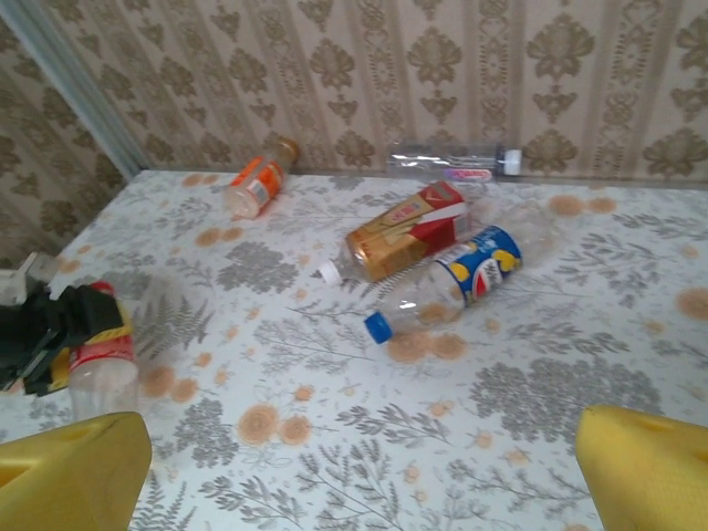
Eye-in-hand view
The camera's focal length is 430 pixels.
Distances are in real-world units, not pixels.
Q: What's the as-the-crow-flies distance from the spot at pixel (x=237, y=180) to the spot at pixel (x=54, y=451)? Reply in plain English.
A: roughly 597 millimeters
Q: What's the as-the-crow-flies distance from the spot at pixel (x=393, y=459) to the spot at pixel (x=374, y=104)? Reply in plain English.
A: roughly 459 millimeters
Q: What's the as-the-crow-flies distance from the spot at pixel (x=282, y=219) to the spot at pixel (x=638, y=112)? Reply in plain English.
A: roughly 475 millimeters
